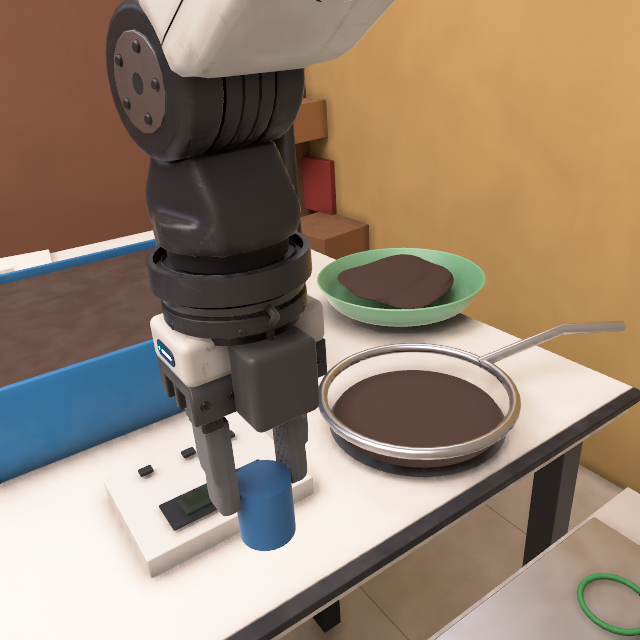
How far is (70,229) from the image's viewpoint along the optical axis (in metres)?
2.044

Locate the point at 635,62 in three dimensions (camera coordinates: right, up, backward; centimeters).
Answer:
(70.7, 57.7, -131.4)

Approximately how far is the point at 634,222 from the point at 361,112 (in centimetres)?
107.6

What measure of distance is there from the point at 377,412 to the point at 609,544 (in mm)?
354

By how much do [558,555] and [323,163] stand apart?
1973 millimetres

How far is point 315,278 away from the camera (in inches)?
56.68

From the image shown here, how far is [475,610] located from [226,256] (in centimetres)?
51.4

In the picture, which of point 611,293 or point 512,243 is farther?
point 512,243

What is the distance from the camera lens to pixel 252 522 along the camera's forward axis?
0.297 metres

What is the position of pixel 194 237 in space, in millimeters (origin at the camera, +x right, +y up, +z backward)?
(-47, 31, -220)

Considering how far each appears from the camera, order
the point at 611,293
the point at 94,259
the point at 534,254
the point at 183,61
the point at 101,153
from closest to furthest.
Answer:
the point at 183,61, the point at 94,259, the point at 611,293, the point at 534,254, the point at 101,153

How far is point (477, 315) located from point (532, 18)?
88.2cm

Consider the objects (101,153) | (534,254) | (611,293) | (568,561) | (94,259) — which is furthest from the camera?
(101,153)

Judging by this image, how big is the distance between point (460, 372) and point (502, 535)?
0.762 meters

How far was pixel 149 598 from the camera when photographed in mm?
632

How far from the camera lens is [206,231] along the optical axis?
0.217 meters

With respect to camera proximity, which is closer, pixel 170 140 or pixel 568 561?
pixel 170 140

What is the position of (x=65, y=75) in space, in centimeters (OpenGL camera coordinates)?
(-81.6, 78.4, -188.0)

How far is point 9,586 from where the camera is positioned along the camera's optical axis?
65.7cm

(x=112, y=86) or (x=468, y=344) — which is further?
(x=468, y=344)

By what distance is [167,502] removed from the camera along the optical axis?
71.5 cm

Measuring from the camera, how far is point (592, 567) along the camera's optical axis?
0.620 metres

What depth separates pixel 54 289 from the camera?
1132 millimetres
